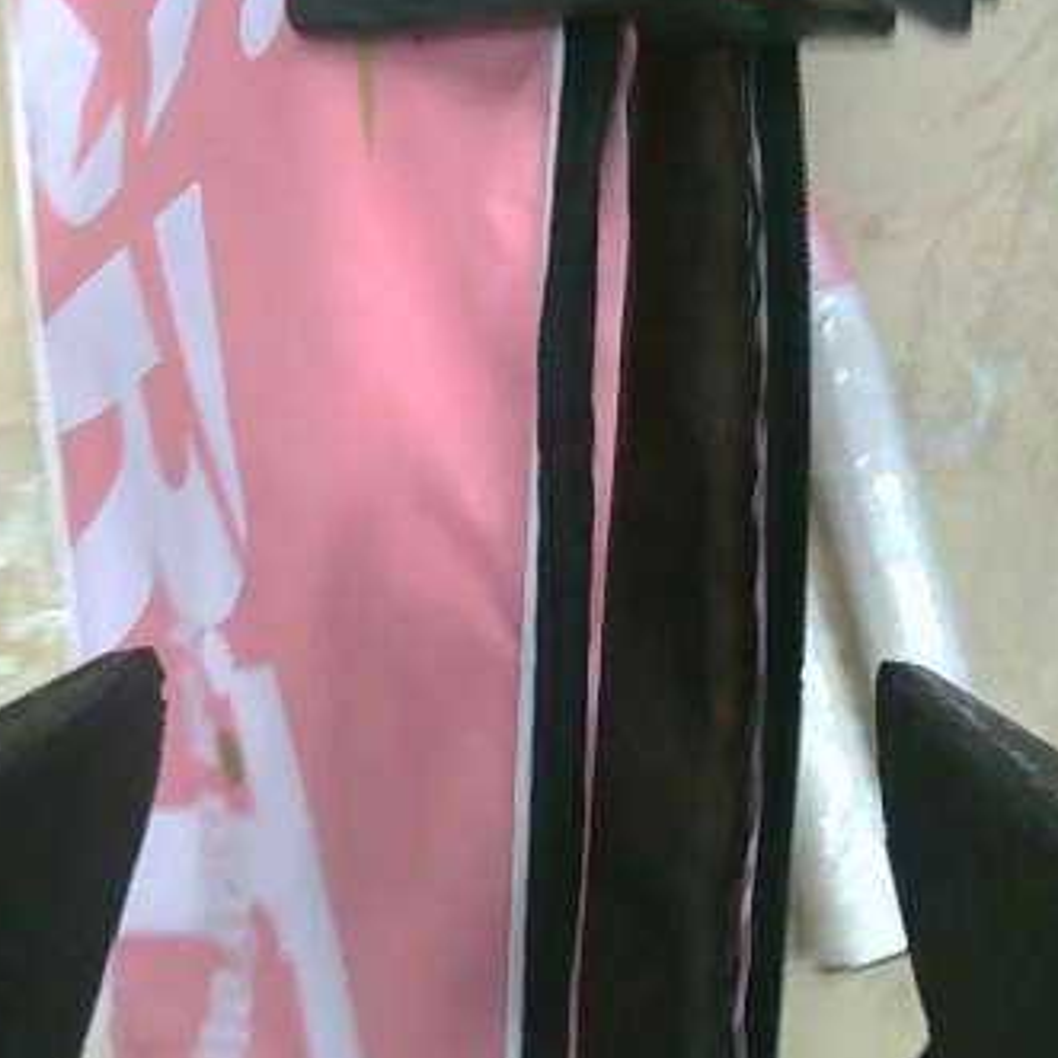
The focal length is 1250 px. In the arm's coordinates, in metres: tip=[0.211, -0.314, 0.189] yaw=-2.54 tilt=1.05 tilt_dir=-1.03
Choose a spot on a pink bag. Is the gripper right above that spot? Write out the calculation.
Pink bag: pixel (295, 238)
Going straight down, the gripper lands at: (498, 694)
Gap right in the image ≈ -0.034 m
Gap up in the image ≈ 0.077 m
Image right, in the arm's axes = (cos(yaw), sin(yaw)) = (cos(-2.54), sin(-2.54)) = (-0.824, -0.566)
Image up, in the arm's axes = (-sin(yaw), cos(yaw)) = (0.566, -0.824)
Move = gap right * image right + gap up * image up = -0.034 * (-0.824, -0.566) + 0.077 * (0.566, -0.824) = (0.072, -0.044) m
New position = tip + move = (0.211, -0.314) + (0.072, -0.044) = (0.283, -0.358) m
Distance to move = sqrt(0.072^2 + (-0.044)^2) = 0.084 m
Lined up (within 0.02 m)? 0.084 >= 0.02, so no
